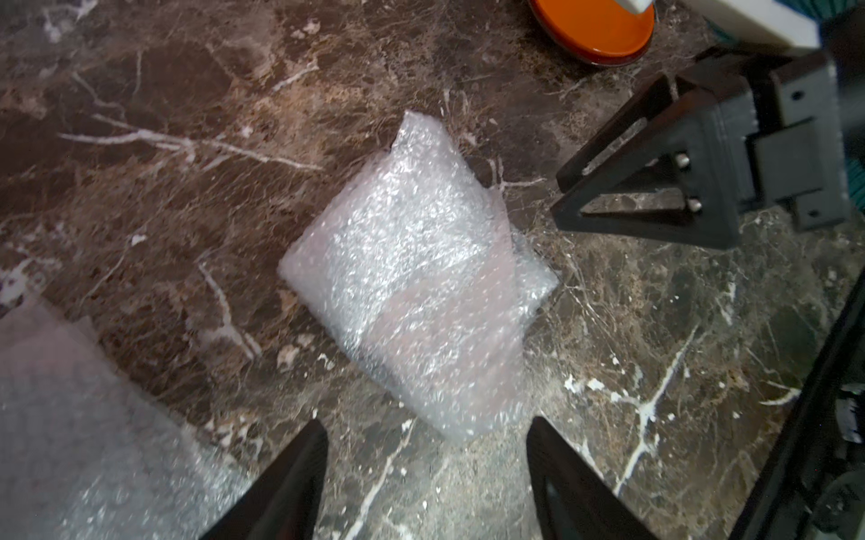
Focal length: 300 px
Measure the sideways offset of the orange plate seen at (605, 34) from the jaws. -> 7.5 inches to the right
How far is it, along the gripper's heading, from the fingertips to the bubble wrap seen at (425, 285)? -> 4.3 inches
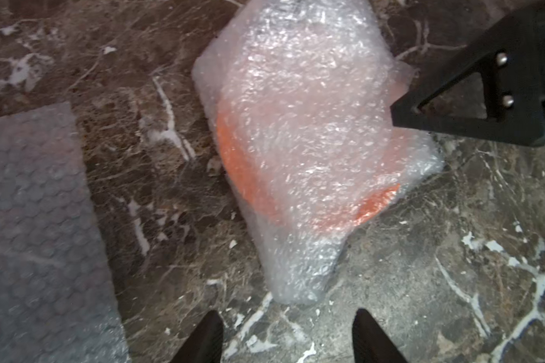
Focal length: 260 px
Measure the sideways offset of the bubble wrap sheet seen at (26, 347) from the jaws. -> 6.8 inches to the left
How far is it, along the gripper's heading, from the fingertips to the bubble wrap sheet seen at (26, 347)? -> 1.7 inches
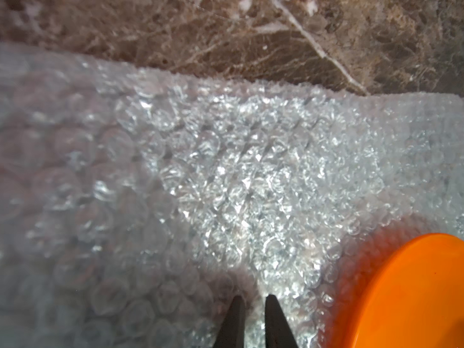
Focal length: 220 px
Measure the sideways offset of the orange plate seen at (426, 328) from the jaws. -> 4.2 inches to the right
How far is it, along the gripper's heading, from the fingertips to the bubble wrap seen at (153, 192)? -> 0.6 inches
